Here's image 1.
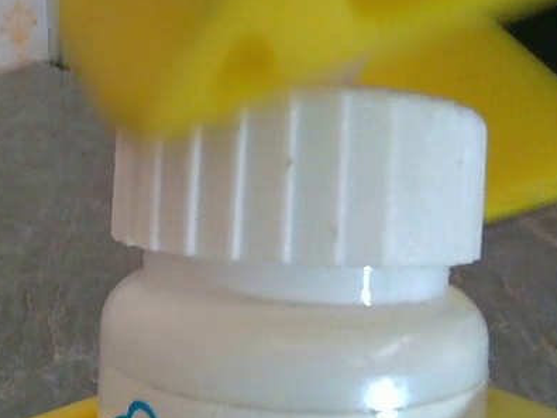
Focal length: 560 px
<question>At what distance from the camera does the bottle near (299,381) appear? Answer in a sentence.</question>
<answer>The distance between the lens and the bottle near (299,381) is 0.052m.</answer>
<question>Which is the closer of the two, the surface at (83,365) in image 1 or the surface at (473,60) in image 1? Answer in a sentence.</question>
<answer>Between the surface at (83,365) in image 1 and the surface at (473,60) in image 1, the lens is nearest to the surface at (473,60) in image 1.</answer>
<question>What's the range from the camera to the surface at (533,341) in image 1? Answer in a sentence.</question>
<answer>The photo places the surface at (533,341) in image 1 at a depth of 0.375m.</answer>
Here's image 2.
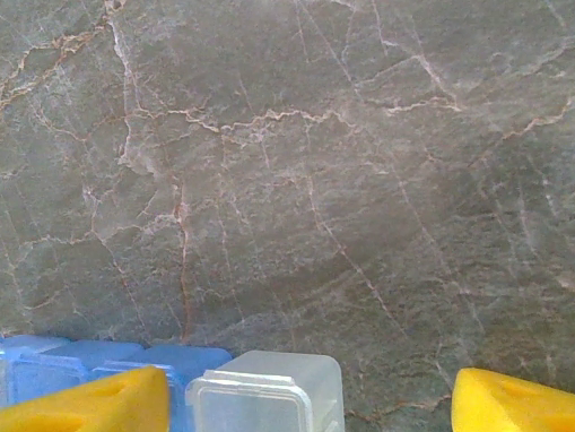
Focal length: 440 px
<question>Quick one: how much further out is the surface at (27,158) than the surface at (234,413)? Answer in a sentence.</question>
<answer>The depth of the surface at (27,158) exceeds that of the surface at (234,413) by 0.056m.</answer>
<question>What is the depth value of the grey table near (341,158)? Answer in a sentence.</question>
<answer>In this image, the depth of the grey table near (341,158) is roughly 0.099m.</answer>
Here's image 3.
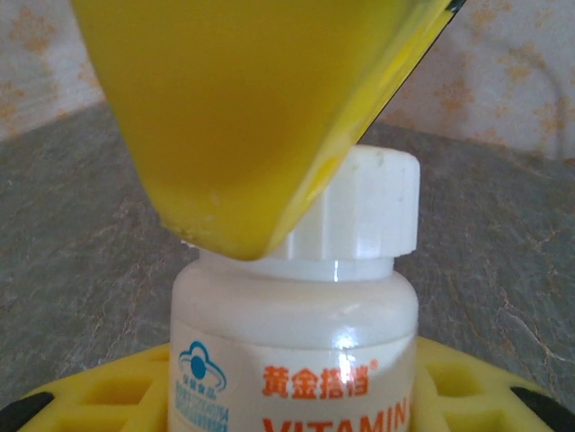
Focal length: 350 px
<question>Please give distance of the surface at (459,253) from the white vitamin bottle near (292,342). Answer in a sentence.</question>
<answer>The real-world distance between the surface at (459,253) and the white vitamin bottle near (292,342) is approximately 0.294m.</answer>
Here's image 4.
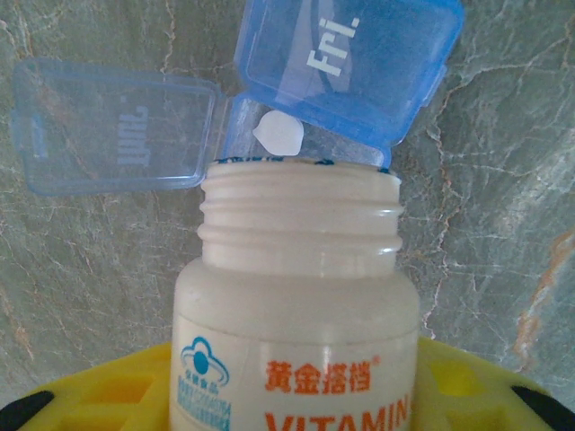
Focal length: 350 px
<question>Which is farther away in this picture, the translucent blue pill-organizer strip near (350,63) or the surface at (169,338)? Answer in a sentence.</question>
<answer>Of the pair the translucent blue pill-organizer strip near (350,63) and the surface at (169,338), the one farther out is the surface at (169,338).</answer>
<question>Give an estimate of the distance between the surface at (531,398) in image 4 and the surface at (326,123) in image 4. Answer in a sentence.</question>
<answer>The distance separating the surface at (531,398) in image 4 and the surface at (326,123) in image 4 is roughly 0.064m.</answer>
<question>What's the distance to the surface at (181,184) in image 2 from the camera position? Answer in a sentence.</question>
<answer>Along the camera's viewing axis, the surface at (181,184) in image 2 is 0.119m out.</answer>
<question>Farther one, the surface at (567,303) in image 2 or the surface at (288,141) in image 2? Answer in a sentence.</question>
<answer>Of the surface at (567,303) in image 2 and the surface at (288,141) in image 2, the more distant from the viewpoint is the surface at (288,141) in image 2.</answer>
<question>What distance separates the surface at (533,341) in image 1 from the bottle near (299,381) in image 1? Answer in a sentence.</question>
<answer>The 3D distance between the surface at (533,341) in image 1 and the bottle near (299,381) in image 1 comes to 0.372m.</answer>
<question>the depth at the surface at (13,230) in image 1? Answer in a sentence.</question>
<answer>The surface at (13,230) in image 1 is at a depth of 0.375m.</answer>
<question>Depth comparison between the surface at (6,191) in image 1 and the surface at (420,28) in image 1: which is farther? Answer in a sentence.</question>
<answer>Of the pair the surface at (6,191) in image 1 and the surface at (420,28) in image 1, the one farther out is the surface at (6,191) in image 1.</answer>
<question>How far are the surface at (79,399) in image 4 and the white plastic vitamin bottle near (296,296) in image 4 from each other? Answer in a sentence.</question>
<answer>Taking depth into account, the surface at (79,399) in image 4 and the white plastic vitamin bottle near (296,296) in image 4 are 0.043m apart.</answer>
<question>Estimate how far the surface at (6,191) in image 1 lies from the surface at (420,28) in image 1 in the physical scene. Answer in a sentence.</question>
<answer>The distance separating the surface at (420,28) in image 1 and the surface at (6,191) in image 1 is roughly 0.428m.</answer>
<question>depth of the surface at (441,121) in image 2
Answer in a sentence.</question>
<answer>Seen from the camera, the surface at (441,121) in image 2 lies at a depth of 0.090m.</answer>
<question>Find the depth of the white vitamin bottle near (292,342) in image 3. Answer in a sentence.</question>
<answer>The white vitamin bottle near (292,342) in image 3 sits 0.051m from the camera.</answer>
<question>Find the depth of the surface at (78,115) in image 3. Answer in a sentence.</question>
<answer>Along the camera's viewing axis, the surface at (78,115) in image 3 is 0.478m out.</answer>
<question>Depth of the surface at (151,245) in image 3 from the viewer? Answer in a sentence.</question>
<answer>From where the picture was taken, the surface at (151,245) in image 3 is about 0.285m away.</answer>
